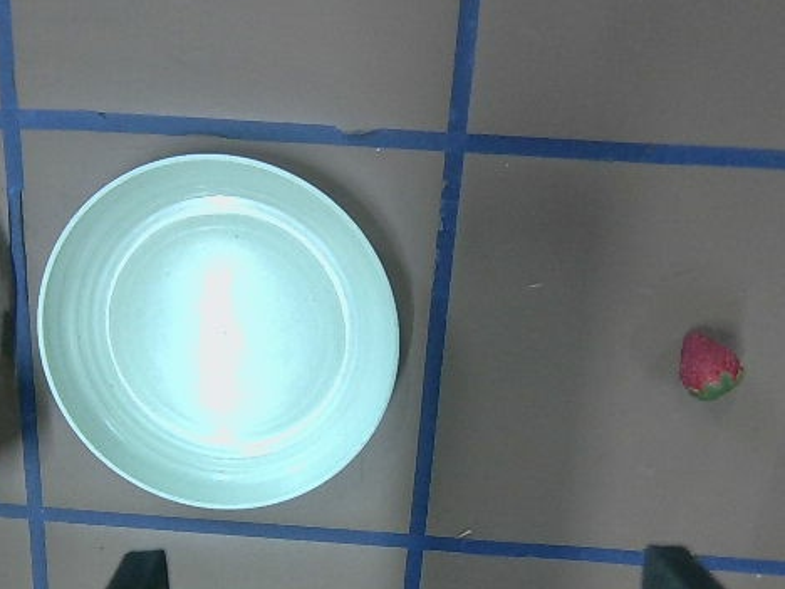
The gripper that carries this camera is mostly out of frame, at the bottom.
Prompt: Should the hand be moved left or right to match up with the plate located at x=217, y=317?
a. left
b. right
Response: a. left

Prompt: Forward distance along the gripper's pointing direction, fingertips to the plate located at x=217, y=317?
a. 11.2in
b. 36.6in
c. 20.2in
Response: a. 11.2in

